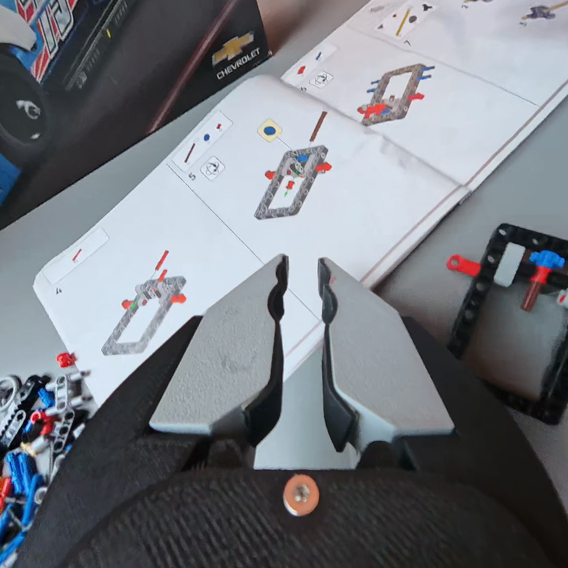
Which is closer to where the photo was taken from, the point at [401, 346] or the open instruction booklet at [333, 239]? the point at [401, 346]
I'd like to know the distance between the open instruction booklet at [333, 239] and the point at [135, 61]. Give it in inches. about 8.1 in
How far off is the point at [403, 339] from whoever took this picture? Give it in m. about 0.084 m
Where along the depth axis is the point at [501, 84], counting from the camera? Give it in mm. about 208 mm
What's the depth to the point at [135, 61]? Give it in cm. about 23.9 cm
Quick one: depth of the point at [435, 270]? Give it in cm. about 17.7 cm
